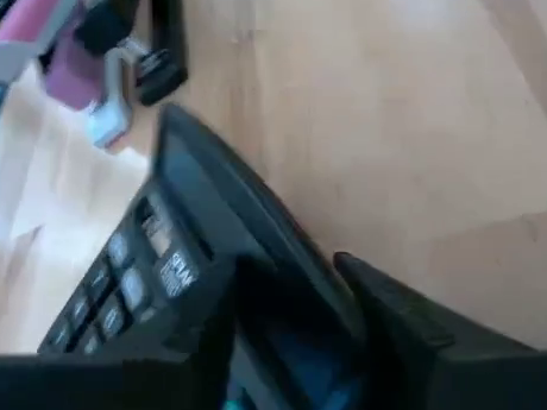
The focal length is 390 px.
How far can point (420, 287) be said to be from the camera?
0.375ft

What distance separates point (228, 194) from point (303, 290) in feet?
0.102

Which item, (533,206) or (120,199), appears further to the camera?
(120,199)

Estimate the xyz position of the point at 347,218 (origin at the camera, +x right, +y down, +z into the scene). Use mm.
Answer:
(25, 4, 135)

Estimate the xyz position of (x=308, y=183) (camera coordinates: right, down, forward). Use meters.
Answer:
(0.013, -0.008, 0.149)

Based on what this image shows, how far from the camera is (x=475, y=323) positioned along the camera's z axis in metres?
0.068

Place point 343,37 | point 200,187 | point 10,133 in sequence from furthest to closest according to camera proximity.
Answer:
point 10,133 > point 343,37 > point 200,187

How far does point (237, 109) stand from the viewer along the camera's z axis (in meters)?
0.187

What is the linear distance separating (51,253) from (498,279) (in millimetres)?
229

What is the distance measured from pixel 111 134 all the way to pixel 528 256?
21.8 cm

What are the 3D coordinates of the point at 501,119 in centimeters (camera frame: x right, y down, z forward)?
(6.9, -2.6, 12.1)

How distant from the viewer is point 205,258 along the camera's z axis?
0.104m

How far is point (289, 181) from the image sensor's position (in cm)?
15.4

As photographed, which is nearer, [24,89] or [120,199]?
[120,199]

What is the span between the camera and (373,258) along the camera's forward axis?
4.92 inches

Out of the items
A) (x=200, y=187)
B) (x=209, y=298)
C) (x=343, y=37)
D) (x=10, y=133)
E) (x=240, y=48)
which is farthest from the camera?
(x=10, y=133)

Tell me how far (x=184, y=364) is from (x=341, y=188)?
10.0cm

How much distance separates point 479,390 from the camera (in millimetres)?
51

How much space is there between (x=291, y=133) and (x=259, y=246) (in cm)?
8.2

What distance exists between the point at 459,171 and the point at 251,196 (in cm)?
6.9

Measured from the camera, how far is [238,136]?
0.180 metres

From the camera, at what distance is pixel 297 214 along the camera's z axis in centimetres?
14.6

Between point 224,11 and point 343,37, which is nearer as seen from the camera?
point 343,37
